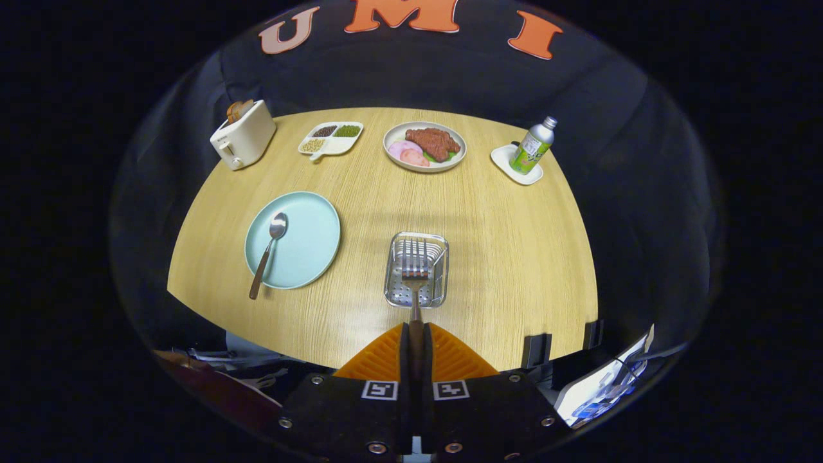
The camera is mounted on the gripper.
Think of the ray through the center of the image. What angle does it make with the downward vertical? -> about 25°
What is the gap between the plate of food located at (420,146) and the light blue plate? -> about 17.9 cm
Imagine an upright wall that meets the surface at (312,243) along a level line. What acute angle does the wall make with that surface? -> about 87°
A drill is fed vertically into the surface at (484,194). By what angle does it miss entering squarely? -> about 0°
